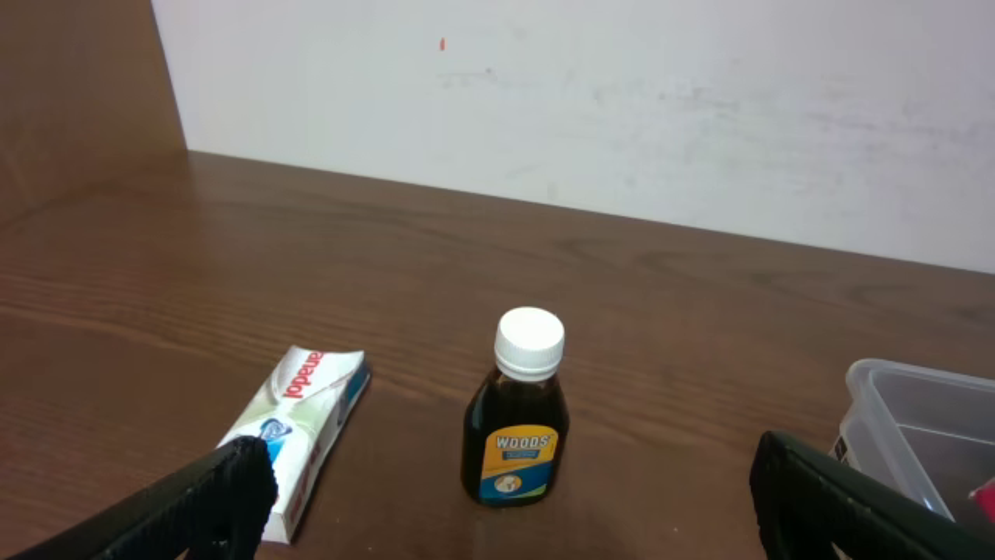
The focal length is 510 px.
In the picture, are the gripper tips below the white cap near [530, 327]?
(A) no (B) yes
B
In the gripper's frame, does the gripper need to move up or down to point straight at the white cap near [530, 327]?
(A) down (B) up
A
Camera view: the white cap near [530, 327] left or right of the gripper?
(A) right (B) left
A
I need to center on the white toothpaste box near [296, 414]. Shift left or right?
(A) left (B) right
A
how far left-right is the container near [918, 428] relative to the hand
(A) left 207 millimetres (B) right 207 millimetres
B
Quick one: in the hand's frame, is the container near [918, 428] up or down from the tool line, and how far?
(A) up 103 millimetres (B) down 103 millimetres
B
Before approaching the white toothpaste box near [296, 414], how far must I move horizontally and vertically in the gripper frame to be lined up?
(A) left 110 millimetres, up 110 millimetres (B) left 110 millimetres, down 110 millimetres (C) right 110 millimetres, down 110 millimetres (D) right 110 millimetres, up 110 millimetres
B
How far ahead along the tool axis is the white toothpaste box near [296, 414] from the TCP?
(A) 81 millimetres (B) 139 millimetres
B
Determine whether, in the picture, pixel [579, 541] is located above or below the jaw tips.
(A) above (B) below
B
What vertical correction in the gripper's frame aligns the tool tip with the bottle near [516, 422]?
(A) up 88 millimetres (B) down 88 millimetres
B
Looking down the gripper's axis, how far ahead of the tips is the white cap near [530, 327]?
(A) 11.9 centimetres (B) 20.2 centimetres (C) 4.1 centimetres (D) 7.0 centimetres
A
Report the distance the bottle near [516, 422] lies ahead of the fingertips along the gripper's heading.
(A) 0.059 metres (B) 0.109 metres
B
